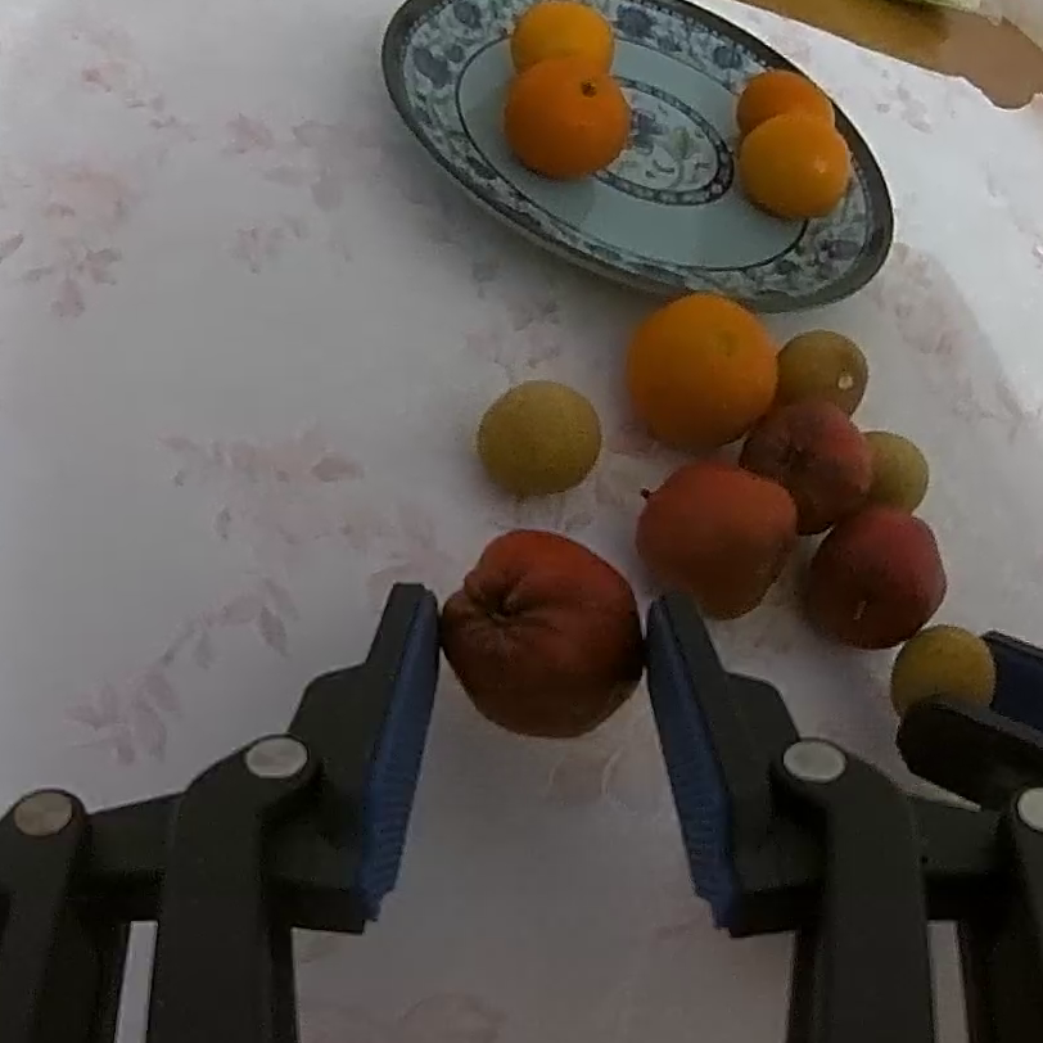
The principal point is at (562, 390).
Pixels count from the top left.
What is the camera-relative position of the red apple, in inches, with the axes x right, y down, z forward? (0.0, 1.4, 4.3)
